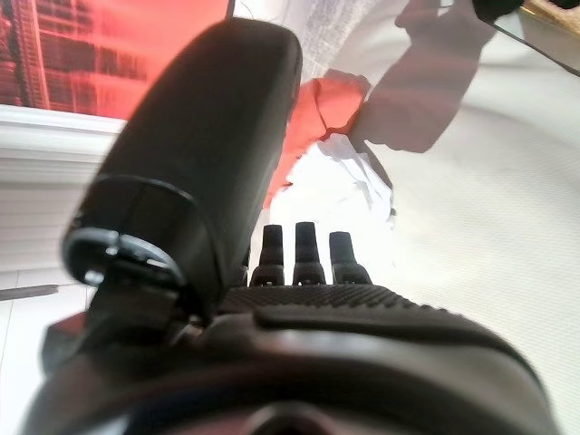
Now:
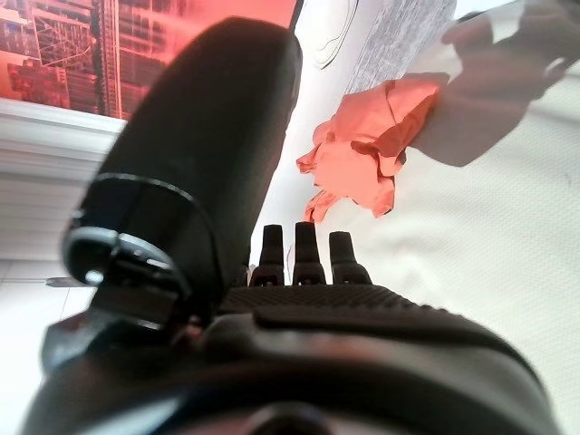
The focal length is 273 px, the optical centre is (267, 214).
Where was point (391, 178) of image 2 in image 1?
hidden
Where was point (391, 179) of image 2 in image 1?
hidden
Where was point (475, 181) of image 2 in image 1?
[392, 174]
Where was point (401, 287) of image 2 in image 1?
hidden
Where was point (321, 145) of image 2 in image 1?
hidden
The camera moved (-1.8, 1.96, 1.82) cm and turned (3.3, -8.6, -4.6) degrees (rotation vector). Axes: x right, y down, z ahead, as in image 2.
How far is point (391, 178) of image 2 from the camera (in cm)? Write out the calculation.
Match in image 1: hidden, so can't triangulate
Depth ≈ 39.1 cm
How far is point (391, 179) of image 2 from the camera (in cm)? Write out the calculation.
Match in image 1: hidden, so can't triangulate
Depth ≈ 39.0 cm
